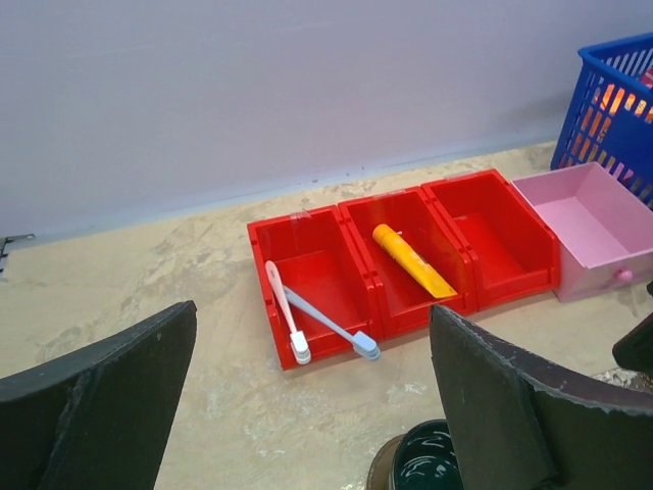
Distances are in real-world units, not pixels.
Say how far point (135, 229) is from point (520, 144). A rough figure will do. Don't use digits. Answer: sixty-nine centimetres
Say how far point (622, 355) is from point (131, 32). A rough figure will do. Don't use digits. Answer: fifty-six centimetres
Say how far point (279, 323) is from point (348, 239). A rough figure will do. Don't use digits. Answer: thirteen centimetres
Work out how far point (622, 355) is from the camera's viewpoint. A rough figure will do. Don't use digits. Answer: twenty centimetres
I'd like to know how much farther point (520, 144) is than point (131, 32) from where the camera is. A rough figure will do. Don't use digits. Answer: twenty-eight centimetres
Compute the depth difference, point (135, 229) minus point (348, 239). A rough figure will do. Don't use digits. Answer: twelve centimetres
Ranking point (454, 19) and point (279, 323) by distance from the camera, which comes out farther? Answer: point (454, 19)
